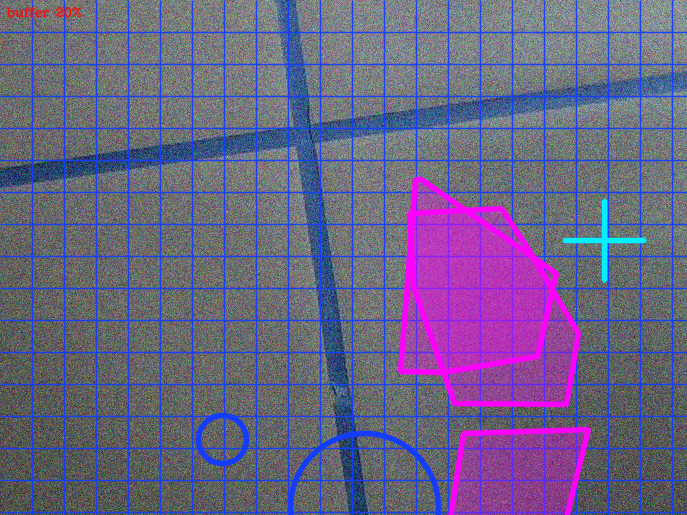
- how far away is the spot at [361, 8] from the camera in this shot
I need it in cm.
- 35.2 centimetres
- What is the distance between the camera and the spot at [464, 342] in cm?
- 35.8 centimetres
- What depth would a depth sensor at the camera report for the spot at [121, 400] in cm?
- 34.0 centimetres
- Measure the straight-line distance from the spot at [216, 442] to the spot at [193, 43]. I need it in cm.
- 20.5 centimetres
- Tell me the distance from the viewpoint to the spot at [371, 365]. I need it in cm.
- 35.3 centimetres
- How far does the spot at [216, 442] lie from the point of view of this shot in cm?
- 34.5 centimetres
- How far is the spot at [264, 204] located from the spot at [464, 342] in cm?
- 12.6 centimetres
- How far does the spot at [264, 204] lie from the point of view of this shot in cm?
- 34.7 centimetres
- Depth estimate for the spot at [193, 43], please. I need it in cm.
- 34.4 centimetres
